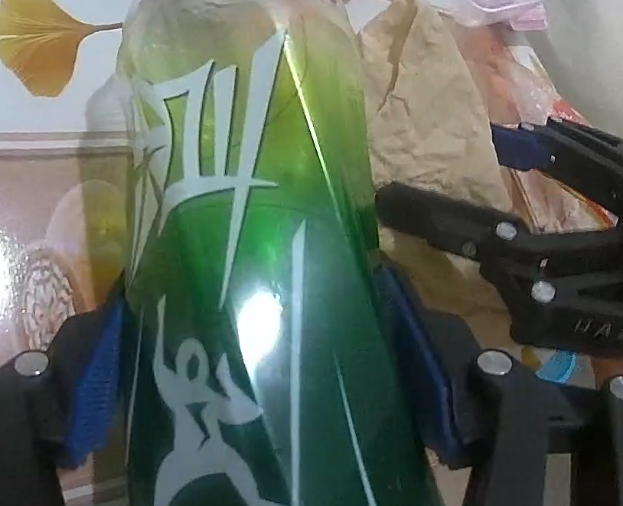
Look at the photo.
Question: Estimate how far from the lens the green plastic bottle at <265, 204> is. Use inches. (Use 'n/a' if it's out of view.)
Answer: 3.4

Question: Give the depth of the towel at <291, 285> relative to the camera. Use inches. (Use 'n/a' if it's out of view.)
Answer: n/a

